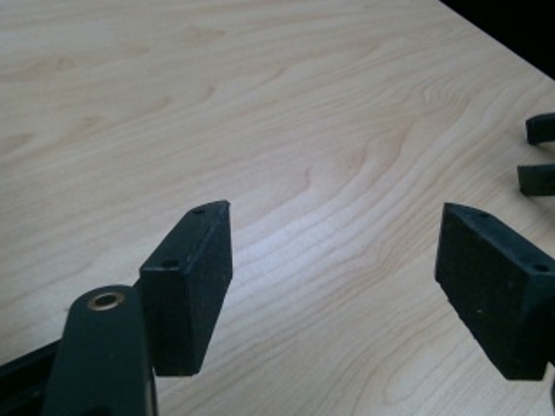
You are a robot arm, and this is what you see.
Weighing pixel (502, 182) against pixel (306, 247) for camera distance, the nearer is pixel (306, 247).
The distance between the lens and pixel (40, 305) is 16.8 cm.
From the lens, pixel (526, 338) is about 6.8 cm away.
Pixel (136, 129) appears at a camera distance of 23.7 cm.
